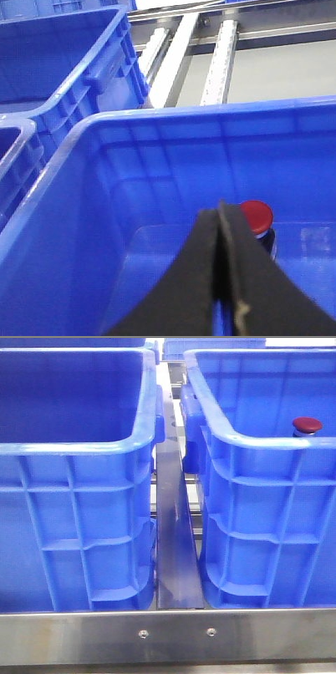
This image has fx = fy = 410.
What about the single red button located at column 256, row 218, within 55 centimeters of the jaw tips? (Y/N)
Y
